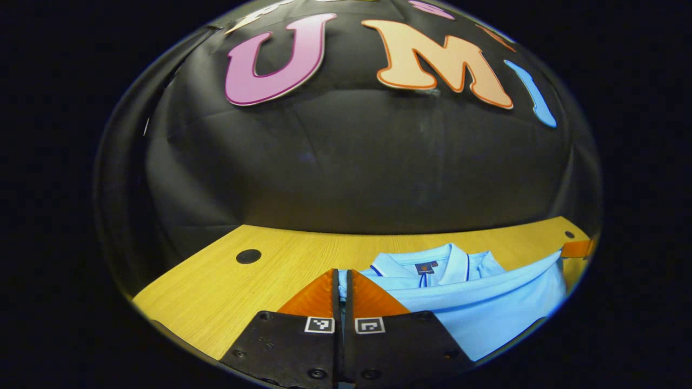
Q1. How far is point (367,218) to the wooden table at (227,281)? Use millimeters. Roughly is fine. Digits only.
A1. 282

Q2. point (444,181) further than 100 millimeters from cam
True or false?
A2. true

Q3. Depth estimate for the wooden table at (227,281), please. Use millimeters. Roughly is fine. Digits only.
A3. 183

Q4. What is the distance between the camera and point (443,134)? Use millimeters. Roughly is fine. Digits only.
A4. 258

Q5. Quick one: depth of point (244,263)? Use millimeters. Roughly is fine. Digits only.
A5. 233

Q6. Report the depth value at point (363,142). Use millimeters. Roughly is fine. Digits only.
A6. 287

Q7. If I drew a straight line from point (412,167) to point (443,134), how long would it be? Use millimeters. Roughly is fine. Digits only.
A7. 94

